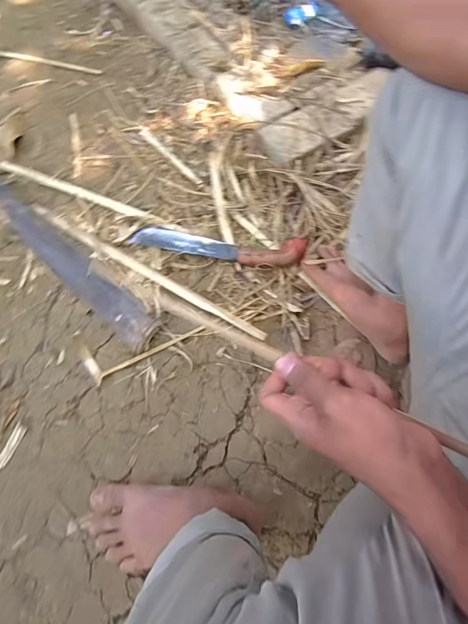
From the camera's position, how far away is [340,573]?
0.901ft

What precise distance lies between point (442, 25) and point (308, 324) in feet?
1.594

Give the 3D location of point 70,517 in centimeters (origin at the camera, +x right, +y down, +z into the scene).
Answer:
(-24.8, 28.8, 61.5)

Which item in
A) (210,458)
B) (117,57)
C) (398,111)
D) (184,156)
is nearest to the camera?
(398,111)

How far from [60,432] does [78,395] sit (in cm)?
6.0

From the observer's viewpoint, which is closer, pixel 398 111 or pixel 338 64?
pixel 398 111

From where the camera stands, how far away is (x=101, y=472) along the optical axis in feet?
2.064

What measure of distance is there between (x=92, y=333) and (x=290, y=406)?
475mm

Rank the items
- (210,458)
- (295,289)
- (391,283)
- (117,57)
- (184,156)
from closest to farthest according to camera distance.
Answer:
(391,283), (210,458), (295,289), (184,156), (117,57)

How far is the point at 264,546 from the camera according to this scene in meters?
0.618

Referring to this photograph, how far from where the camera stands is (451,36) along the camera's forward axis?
0.957 feet

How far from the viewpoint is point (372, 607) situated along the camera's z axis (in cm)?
25.7

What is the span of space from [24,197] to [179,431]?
61.8cm

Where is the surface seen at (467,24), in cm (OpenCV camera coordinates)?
(20.8, -25.6, 27.9)

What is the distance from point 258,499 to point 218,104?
816mm

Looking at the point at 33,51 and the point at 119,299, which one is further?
the point at 33,51

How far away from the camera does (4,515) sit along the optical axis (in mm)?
615

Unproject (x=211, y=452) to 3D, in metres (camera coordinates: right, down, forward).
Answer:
(-0.039, 0.206, 0.646)

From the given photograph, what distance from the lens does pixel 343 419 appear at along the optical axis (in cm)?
27.0

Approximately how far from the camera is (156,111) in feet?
2.777

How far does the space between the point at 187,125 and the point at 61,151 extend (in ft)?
1.095

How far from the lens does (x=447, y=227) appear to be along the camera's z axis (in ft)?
1.314
